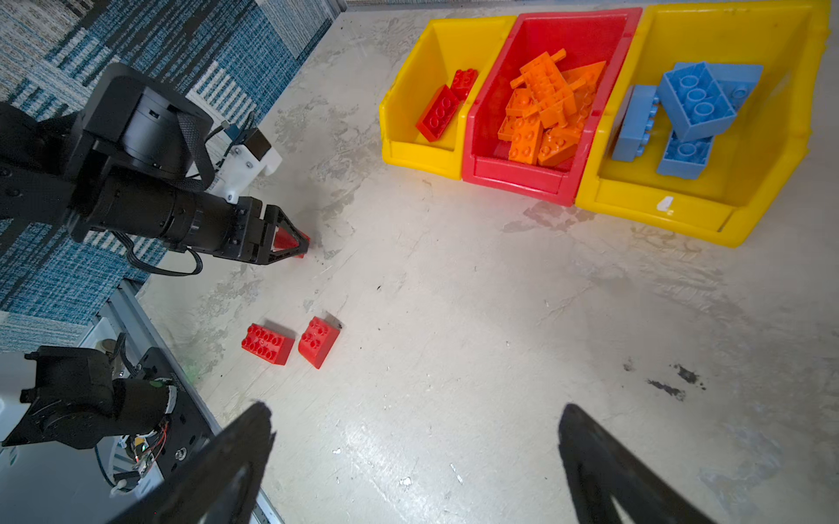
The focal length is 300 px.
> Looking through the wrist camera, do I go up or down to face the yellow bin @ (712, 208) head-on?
Should be up.
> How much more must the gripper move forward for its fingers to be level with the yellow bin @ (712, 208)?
Still 155 millimeters.
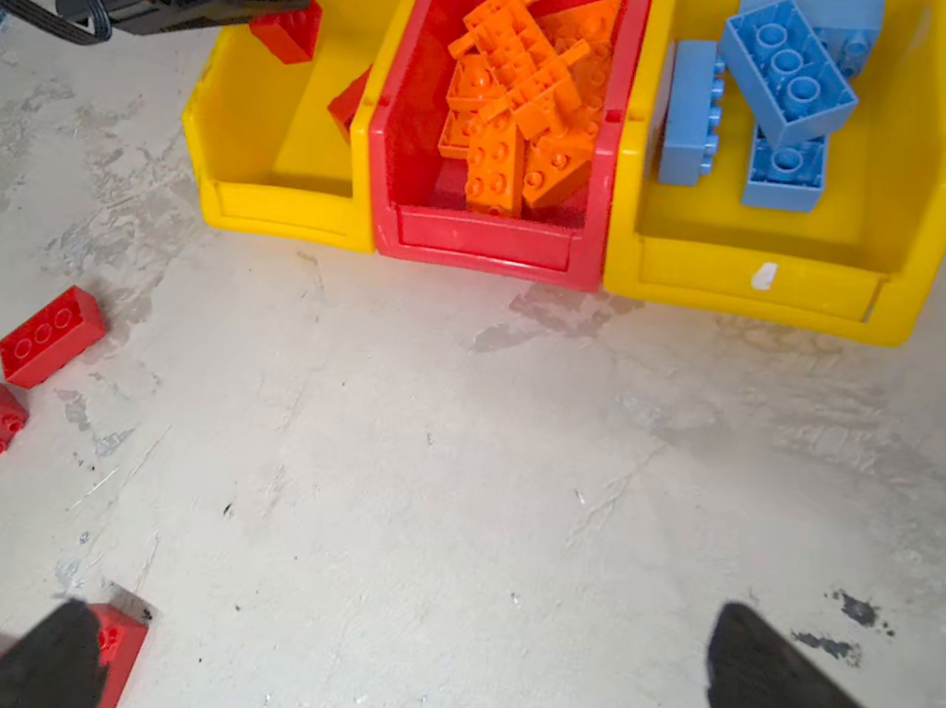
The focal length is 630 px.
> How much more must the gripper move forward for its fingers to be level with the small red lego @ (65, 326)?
Still 293 millimeters.
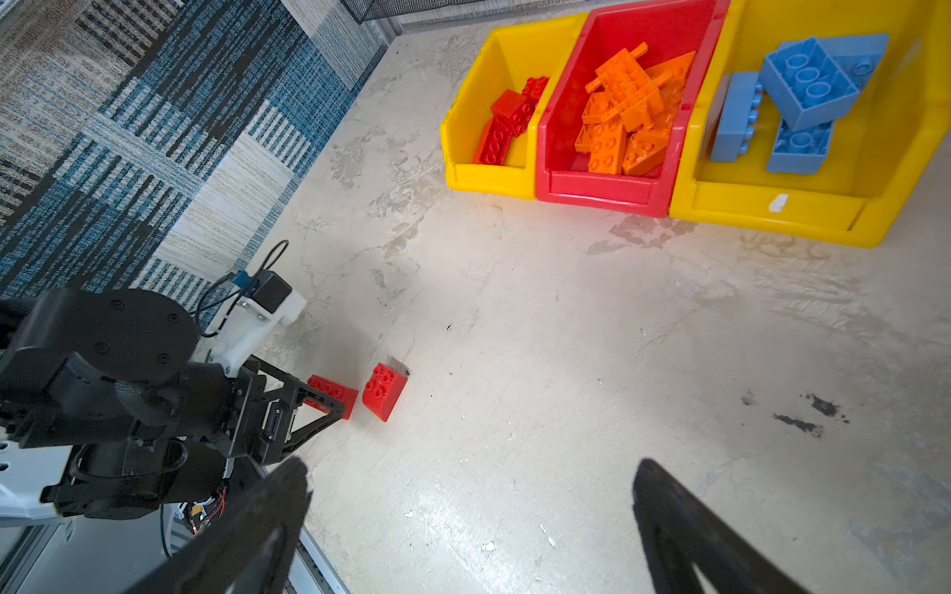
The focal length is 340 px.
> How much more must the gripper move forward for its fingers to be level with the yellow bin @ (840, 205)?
Still 152 millimeters.
